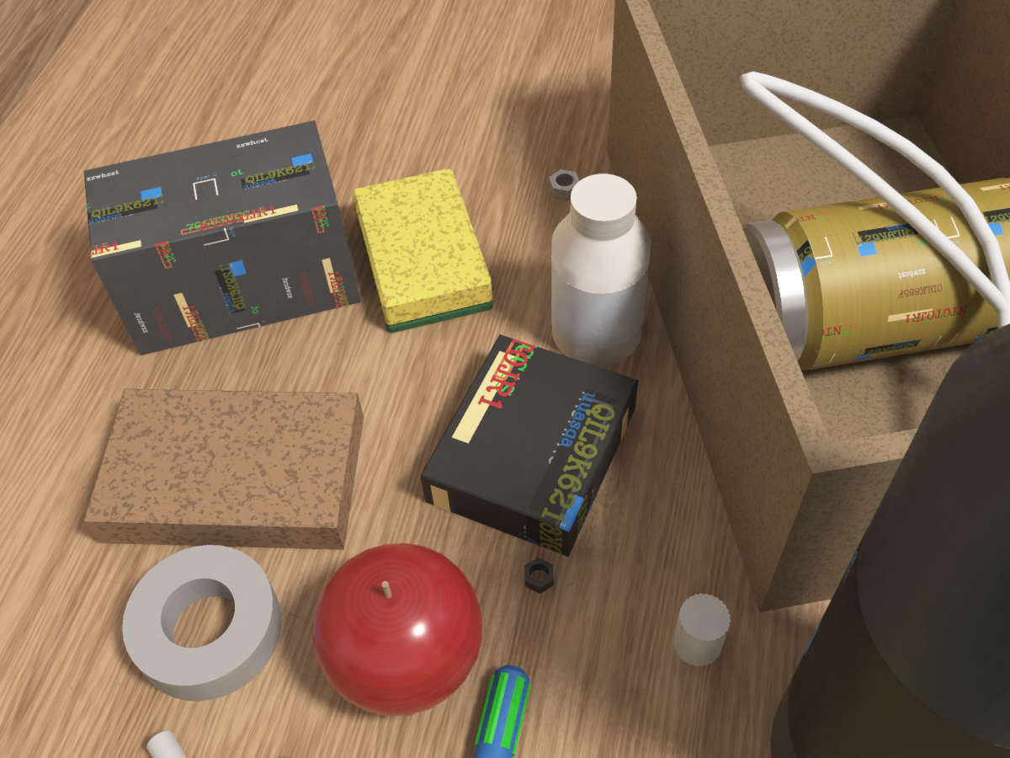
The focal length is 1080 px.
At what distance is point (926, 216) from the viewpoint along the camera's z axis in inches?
19.65

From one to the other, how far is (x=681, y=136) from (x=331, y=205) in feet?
0.562

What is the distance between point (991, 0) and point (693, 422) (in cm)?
26.8

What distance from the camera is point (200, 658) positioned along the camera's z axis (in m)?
0.453

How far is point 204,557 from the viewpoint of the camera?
48.0 cm

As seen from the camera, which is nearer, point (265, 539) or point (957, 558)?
point (957, 558)

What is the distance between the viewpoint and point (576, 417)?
50.7 cm

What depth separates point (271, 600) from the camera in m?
0.467

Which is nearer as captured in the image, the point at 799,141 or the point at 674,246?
the point at 674,246

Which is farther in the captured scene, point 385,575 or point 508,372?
point 508,372

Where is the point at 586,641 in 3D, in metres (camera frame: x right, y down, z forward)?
(0.036, 0.115, 0.470)

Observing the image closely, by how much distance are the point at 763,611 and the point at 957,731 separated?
18.3cm

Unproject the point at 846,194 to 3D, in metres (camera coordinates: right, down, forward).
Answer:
(0.196, -0.106, 0.617)

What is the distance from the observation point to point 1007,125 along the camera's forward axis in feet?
1.831

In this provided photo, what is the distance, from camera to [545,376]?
521mm

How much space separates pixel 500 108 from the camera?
67.5cm

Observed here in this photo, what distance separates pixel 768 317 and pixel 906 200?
0.461 feet
